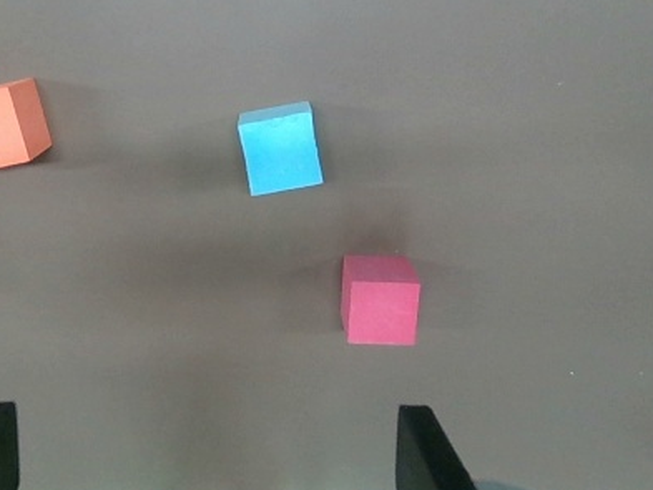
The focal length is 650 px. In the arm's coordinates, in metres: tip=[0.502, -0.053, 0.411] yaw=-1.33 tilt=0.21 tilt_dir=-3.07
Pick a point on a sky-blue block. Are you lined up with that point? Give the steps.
Sky-blue block: pixel (276, 137)
Where the gripper would land: (253, 123)
Error right in the image ~ 0.018 m
Error up in the image ~ -0.011 m
Image right, in the arm's axes = (cos(yaw), sin(yaw)) = (cos(-1.33), sin(-1.33)) = (0.238, -0.971)
Image up, in the arm's axes = (-sin(yaw), cos(yaw)) = (0.971, 0.238)
Move = error right * image right + error up * image up = 0.018 * (0.238, -0.971) + (-0.011) * (0.971, 0.238) = (-0.006, -0.020) m
Target = tip + move = (0.502, -0.053) + (-0.006, -0.020) = (0.496, -0.073) m
Length of the move = sqrt((-0.006)**2 + (-0.020)**2) = 0.021 m
Lined up (within 0.02 m)? 0.021 >= 0.02, so no
